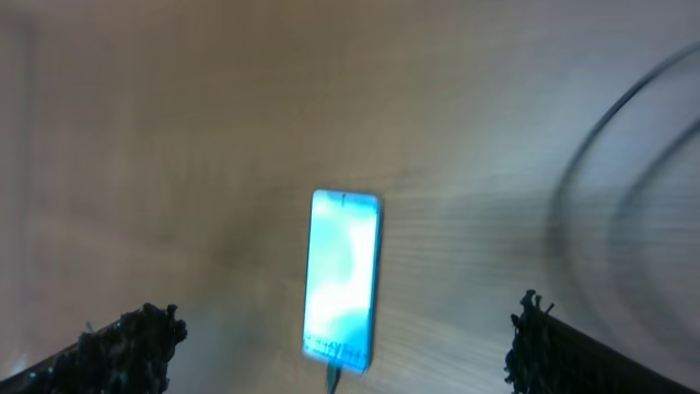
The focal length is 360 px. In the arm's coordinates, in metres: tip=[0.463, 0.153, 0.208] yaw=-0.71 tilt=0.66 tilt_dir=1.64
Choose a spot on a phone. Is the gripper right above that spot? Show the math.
Phone: pixel (346, 212)
Going straight down, the gripper lands at: (480, 244)
Offset right in the picture ≈ -0.124 m
Offset up in the picture ≈ 0.024 m
Picture right, in the arm's axes = (cos(yaw), sin(yaw)) = (cos(-0.71), sin(-0.71)) = (0.758, -0.652)
Picture up, in the arm's axes = (-sin(yaw), cos(yaw)) = (0.652, 0.758)
Move = offset right × picture right + offset up × picture up = -0.124 × (0.758, -0.652) + 0.024 × (0.652, 0.758) = (-0.078, 0.099) m
New position = tip + move = (0.463, 0.153) + (-0.078, 0.099) = (0.385, 0.252) m
Distance to move = √((-0.078)² + 0.099²) = 0.126 m
Lined up (within 0.02 m)? 0.126 ≥ 0.02, so no
